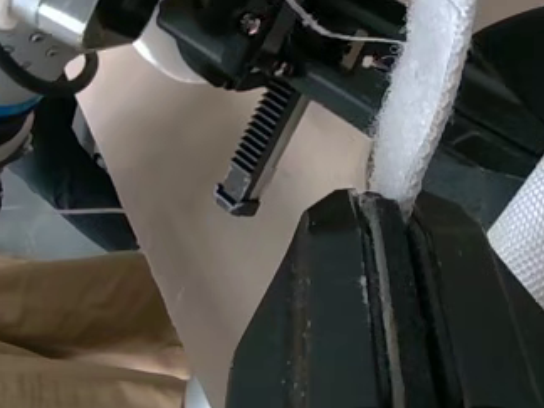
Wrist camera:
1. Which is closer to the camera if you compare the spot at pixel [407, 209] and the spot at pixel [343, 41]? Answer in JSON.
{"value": "spot at pixel [407, 209]"}
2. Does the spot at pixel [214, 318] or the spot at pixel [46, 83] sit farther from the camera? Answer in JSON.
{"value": "spot at pixel [214, 318]"}
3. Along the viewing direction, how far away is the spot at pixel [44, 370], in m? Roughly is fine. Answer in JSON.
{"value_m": 0.80}
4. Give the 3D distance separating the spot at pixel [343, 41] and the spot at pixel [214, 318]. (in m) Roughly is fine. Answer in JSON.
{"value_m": 0.16}
